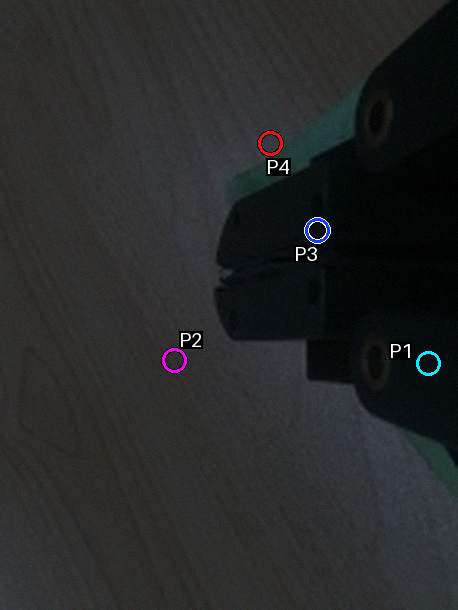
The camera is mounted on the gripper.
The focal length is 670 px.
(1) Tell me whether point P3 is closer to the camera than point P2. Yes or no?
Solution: Yes
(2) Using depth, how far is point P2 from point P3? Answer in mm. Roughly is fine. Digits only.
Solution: 75
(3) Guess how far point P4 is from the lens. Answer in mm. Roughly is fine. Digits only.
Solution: 149
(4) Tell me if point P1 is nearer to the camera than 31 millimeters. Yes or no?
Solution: No
